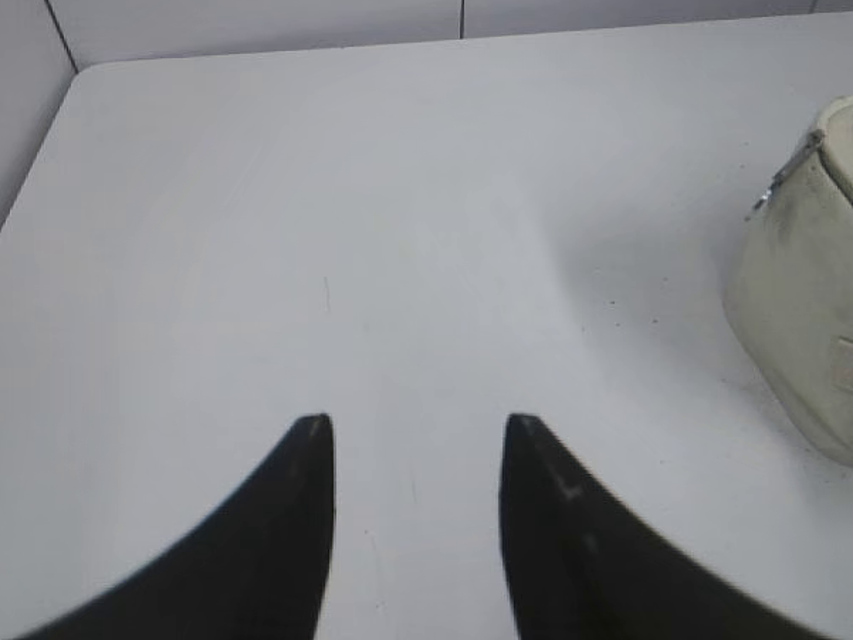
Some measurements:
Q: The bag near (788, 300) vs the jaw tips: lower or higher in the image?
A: higher
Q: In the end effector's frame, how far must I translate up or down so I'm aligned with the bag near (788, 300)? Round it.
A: 7 cm down
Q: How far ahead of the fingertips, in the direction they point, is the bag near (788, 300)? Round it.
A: approx. 24 cm
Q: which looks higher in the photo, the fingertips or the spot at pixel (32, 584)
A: the fingertips
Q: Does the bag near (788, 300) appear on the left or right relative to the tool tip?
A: right
